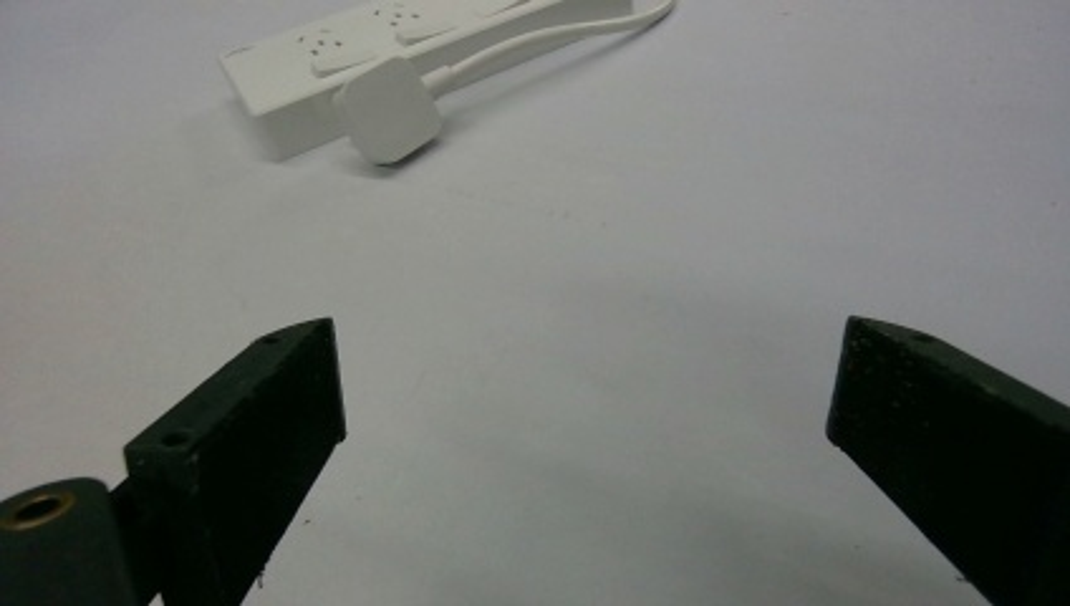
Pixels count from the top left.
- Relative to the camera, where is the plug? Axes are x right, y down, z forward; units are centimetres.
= (-6.1, -8.2, 22.5)
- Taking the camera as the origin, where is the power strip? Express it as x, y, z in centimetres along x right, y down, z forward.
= (-11.9, -11.3, 26.5)
